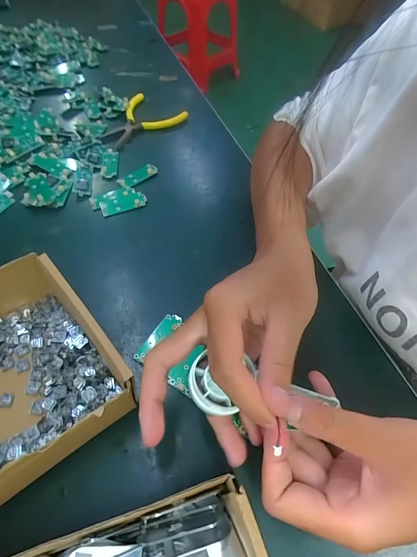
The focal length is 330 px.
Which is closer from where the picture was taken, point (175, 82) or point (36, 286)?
point (36, 286)

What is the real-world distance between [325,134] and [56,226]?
287 millimetres

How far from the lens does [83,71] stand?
0.536 metres

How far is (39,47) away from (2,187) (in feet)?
1.064

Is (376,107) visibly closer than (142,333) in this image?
Yes

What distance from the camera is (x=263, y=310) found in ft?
0.654

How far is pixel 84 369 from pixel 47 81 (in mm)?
469

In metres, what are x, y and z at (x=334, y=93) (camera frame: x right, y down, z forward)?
(0.109, -0.160, 0.289)

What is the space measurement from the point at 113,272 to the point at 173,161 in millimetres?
188

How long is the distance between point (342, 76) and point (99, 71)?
1.412 ft

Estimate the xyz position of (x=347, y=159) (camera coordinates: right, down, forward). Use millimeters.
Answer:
(116, -99, 278)

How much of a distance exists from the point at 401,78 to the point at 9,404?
1.181ft

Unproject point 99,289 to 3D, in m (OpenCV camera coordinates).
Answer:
(-0.103, 0.010, 0.314)

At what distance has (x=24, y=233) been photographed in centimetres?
34.7

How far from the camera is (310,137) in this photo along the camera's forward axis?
0.326 meters

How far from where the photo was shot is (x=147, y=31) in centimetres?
63.1

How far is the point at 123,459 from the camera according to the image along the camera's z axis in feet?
0.771

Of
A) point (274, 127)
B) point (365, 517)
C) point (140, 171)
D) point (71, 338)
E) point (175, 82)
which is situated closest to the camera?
point (365, 517)

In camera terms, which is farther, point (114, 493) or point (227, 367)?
point (114, 493)

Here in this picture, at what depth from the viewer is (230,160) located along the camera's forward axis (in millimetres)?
457

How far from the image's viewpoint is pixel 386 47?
23.3 centimetres

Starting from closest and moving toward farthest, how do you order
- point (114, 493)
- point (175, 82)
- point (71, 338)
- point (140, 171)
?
point (114, 493) < point (71, 338) < point (140, 171) < point (175, 82)

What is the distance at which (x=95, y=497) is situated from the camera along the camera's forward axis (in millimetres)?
222
